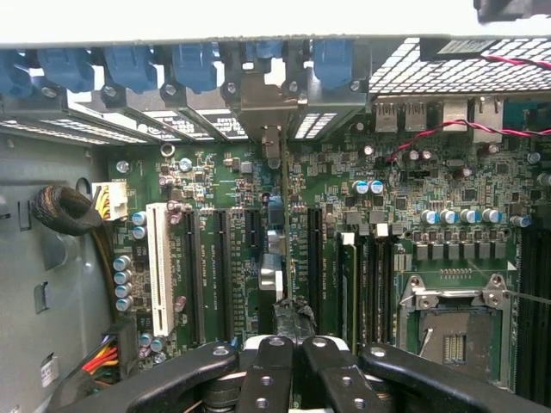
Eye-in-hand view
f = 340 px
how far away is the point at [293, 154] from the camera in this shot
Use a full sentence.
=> The distance from the camera to the point at [293, 154] is 22.2 cm.
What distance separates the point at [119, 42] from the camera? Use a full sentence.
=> In this image, the depth of the point at [119, 42] is roughly 7.3 cm.
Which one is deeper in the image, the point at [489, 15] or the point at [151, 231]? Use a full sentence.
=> Between the point at [151, 231] and the point at [489, 15], the more distant from the lens is the point at [151, 231].
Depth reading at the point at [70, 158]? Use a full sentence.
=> The point at [70, 158] is at a depth of 19.4 cm.
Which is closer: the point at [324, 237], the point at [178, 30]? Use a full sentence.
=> Looking at the point at [324, 237] and the point at [178, 30], what sits nearer the lens is the point at [178, 30].
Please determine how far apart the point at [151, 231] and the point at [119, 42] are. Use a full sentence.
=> Measured in 3D, the distance from the point at [151, 231] to the point at [119, 42] is 15.8 cm.
